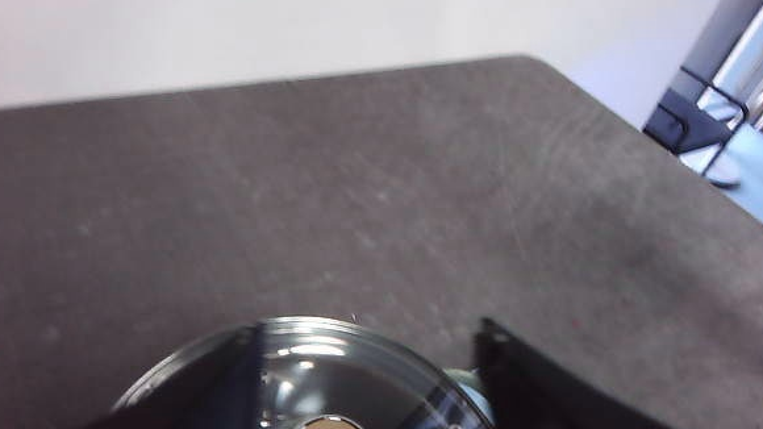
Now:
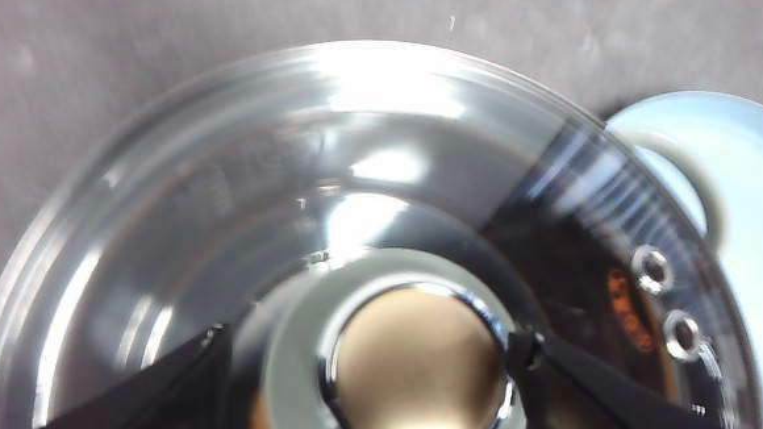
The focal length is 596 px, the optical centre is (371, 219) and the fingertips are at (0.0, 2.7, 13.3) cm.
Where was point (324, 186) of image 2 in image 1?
[276, 415]
